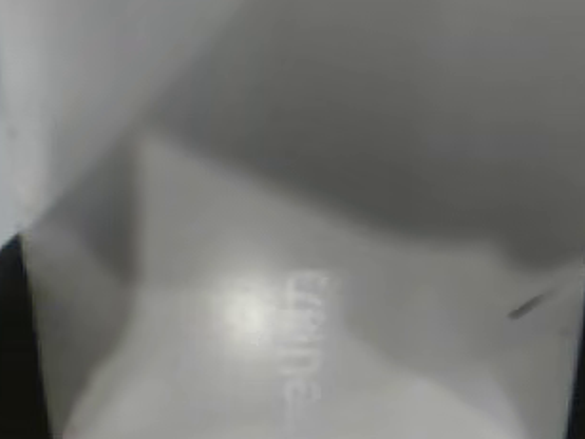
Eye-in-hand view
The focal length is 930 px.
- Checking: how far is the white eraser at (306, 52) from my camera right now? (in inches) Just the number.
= 3.7
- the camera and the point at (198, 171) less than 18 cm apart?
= yes
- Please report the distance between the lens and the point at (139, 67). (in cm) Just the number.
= 9.7
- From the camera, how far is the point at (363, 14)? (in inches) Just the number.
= 3.6
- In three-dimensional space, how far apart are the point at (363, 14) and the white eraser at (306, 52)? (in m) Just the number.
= 0.007
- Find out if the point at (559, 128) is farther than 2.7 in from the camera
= yes
